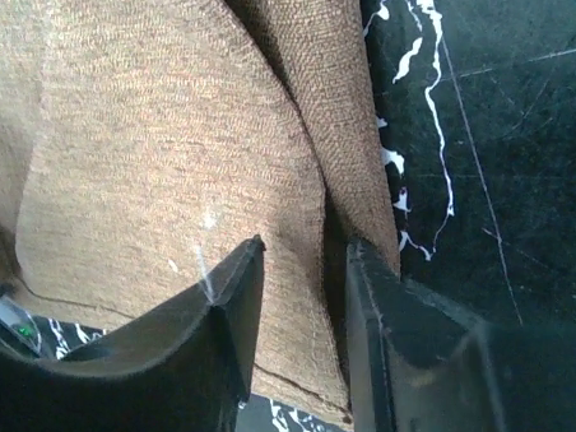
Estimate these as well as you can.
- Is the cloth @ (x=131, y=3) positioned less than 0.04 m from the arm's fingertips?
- no
